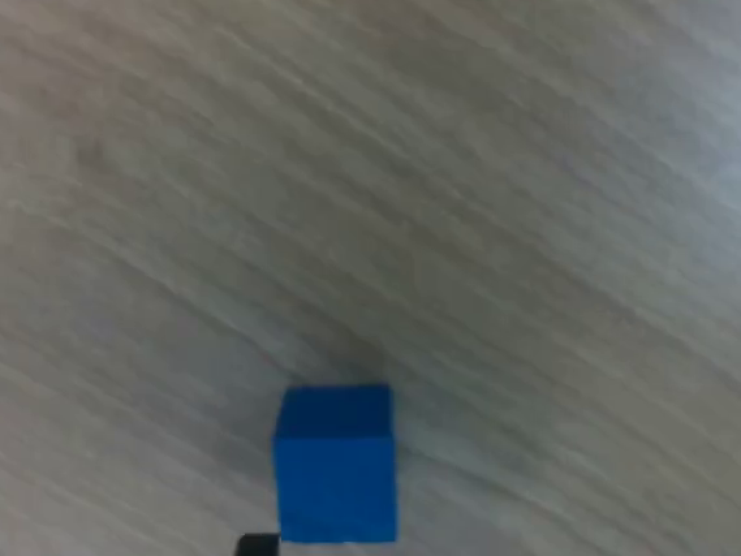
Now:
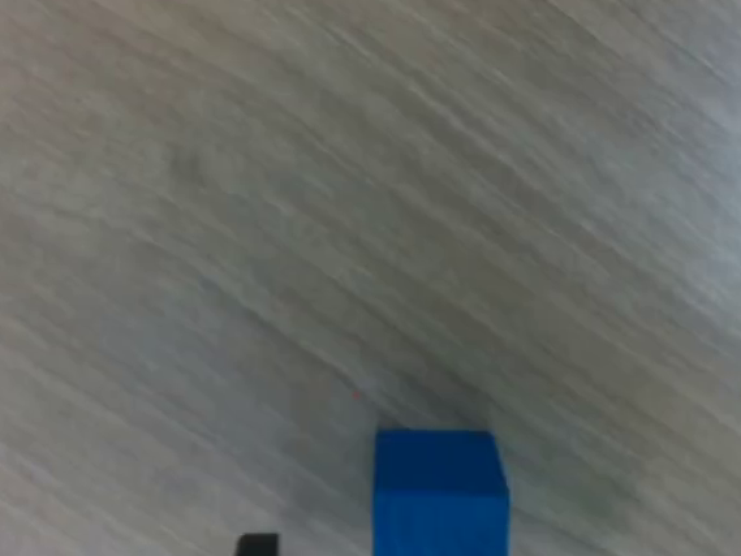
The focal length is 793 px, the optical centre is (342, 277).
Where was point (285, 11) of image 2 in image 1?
[168, 11]
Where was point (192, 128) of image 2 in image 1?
[93, 121]
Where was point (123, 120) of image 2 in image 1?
[30, 117]
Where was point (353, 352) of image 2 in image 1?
[257, 318]
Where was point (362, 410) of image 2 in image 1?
[270, 371]
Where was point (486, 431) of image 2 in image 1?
[384, 385]
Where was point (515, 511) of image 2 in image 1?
[415, 455]
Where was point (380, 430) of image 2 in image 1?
[290, 388]
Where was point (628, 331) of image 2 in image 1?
[500, 286]
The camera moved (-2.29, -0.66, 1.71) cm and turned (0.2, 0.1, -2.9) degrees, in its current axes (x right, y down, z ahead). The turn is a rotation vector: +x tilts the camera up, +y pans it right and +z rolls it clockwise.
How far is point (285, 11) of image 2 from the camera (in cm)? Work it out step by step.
Same point in image 1: (168, 11)
Lens distortion: small
Without the rotation = (168, 11) rotated by (-0.2, -0.1, 2.9) degrees = (180, 5)
Disparity in x = 180 - 285 = -105 px
Pixels from centre = 180 - 342 = -162 px
Depth = (focal length * move right - pixels from centre * move ahead) / disparity = (793 * (-2.29) - (-162) * 1.71) / (-105) = (-1815.97 - (-277.02)) / (-105) = -1538.95 / (-105) = 14.7 cm
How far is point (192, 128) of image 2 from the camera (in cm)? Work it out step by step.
Same point in image 1: (93, 121)
Lens distortion: small
Without the rotation = (93, 121) rotated by (-0.2, -0.1, 2.9) degrees = (100, 111)
Disparity in x = 100 - 192 = -92 px
Pixels from centre = 100 - 342 = -242 px
Depth = (focal length * move right - pixels from centre * move ahead) / disparity = (793 * (-2.29) - (-242) * 1.71) / (-92) = (-1815.97 - (-413.82)) / (-92) = -1402.15 / (-92) = 15.2 cm
